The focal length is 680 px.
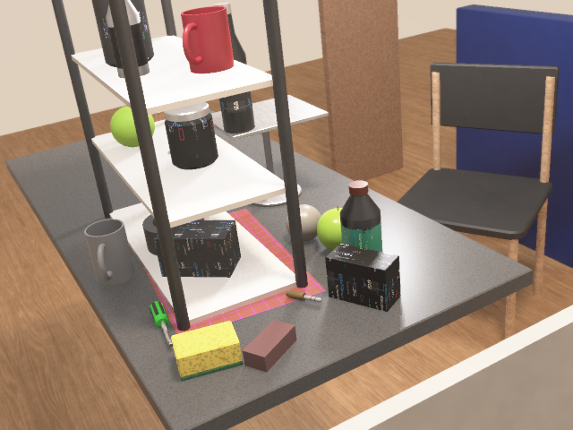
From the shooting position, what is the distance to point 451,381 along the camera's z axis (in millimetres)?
634

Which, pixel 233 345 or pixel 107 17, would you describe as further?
pixel 107 17

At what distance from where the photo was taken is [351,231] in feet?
3.486

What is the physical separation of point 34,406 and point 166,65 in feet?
5.147

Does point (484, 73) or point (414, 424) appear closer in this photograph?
point (414, 424)

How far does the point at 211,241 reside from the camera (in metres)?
1.109

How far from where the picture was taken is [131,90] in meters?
0.864

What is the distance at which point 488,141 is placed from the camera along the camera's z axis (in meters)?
2.839

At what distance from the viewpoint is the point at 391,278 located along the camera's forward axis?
1004mm

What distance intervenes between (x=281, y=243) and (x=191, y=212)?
0.978ft

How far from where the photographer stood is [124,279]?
1.178 m

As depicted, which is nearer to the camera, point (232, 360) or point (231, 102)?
point (232, 360)

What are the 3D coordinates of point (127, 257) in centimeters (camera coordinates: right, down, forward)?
(-27.5, 7.3, 117.5)

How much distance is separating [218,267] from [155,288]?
11.5 cm

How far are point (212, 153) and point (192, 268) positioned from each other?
19.5 centimetres

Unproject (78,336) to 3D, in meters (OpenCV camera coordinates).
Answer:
(-0.793, 0.462, 2.590)

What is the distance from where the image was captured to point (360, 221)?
105.0 cm
